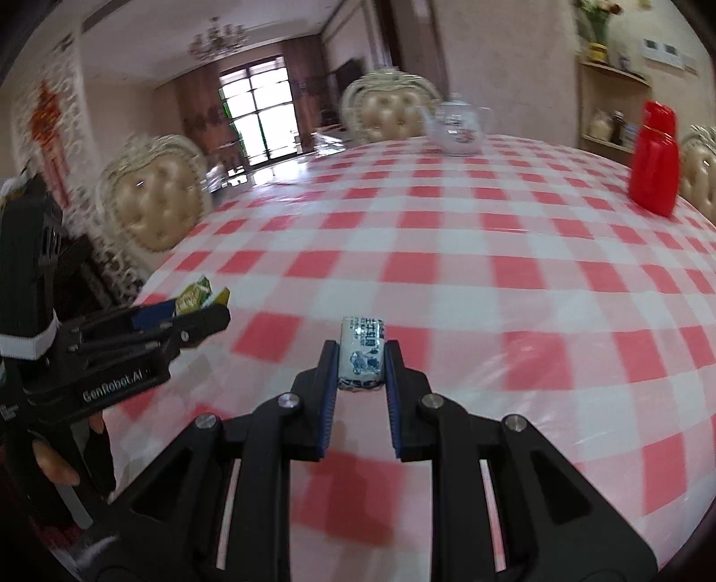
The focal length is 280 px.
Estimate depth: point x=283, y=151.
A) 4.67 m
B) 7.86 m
A

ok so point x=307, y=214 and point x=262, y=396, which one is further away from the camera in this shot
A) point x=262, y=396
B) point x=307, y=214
B

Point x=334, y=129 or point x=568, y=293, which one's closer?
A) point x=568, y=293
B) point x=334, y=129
A

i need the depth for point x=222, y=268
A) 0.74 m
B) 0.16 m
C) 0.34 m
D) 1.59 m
C

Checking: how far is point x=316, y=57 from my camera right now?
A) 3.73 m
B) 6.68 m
A

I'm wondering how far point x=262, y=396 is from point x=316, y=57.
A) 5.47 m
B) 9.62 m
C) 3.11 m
A

